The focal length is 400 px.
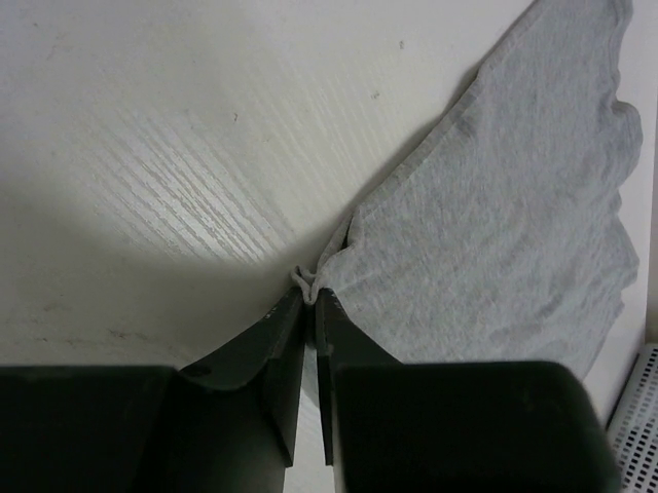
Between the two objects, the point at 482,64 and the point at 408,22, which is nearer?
the point at 408,22

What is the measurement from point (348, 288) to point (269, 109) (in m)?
0.078

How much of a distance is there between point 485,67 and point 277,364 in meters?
0.186

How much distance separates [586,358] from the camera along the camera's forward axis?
459 millimetres

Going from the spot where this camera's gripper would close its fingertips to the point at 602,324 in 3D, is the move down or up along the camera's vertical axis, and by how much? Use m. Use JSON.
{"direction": "down", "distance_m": 0.069}

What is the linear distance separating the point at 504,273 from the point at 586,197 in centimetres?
14.4

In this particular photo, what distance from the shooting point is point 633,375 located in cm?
67.7

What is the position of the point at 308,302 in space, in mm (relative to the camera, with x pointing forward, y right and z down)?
(150, -5, 19)

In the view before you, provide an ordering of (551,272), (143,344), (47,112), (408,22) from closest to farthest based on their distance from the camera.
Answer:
(47,112) → (143,344) → (408,22) → (551,272)

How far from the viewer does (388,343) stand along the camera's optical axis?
0.196 meters

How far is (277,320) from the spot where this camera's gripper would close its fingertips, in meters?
0.043

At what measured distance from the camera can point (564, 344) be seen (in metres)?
0.390

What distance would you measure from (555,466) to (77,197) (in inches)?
4.32

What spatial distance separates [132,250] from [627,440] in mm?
787

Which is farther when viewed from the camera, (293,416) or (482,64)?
(482,64)

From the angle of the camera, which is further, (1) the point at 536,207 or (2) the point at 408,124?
(1) the point at 536,207

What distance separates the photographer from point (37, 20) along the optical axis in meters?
0.088

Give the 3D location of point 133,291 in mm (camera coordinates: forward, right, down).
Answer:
(114, -54, 11)

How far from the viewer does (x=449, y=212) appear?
20.7cm

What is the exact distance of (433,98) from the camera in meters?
0.181

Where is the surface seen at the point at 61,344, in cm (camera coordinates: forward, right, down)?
(10.5, -6.9, 2.4)

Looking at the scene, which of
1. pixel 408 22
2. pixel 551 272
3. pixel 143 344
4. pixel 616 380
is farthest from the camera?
pixel 616 380

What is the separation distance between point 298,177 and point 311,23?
0.051 m

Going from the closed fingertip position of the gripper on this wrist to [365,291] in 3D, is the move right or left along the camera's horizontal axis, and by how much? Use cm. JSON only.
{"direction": "right", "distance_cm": 2.4}

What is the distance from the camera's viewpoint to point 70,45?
0.092 m

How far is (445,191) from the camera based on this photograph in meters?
0.200

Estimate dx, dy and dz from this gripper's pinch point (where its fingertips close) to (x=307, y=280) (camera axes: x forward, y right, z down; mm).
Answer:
(4, 0, -6)
